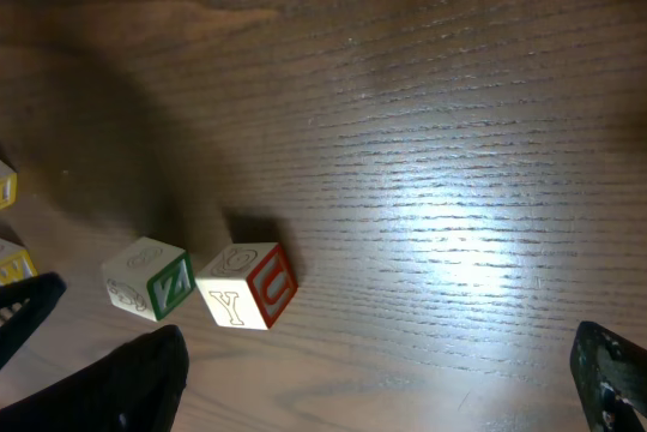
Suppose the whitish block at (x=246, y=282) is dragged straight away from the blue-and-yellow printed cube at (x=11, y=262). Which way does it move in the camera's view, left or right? Right.
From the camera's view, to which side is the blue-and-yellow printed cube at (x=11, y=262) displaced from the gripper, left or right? Left.
